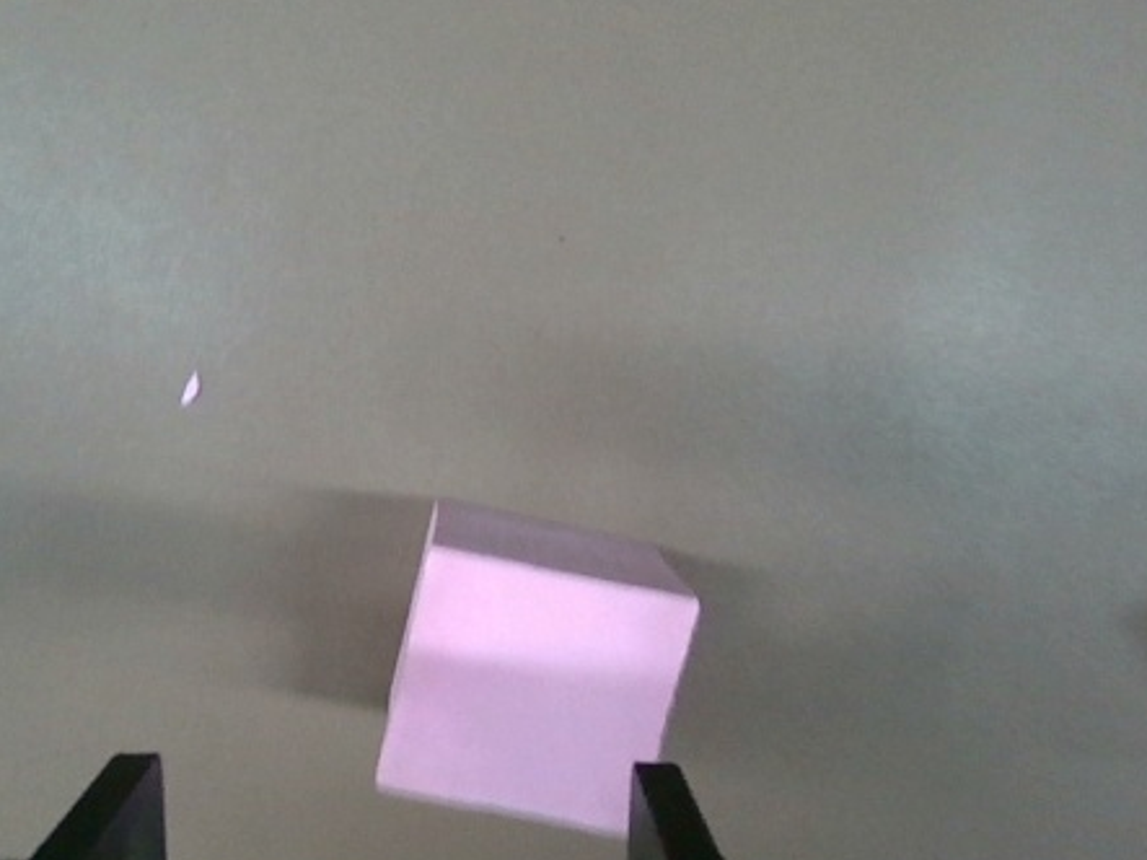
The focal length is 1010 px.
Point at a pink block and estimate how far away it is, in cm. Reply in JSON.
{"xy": [550, 630], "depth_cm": 22.7}
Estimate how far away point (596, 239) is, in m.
0.278
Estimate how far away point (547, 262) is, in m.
0.279
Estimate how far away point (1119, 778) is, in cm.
29.9
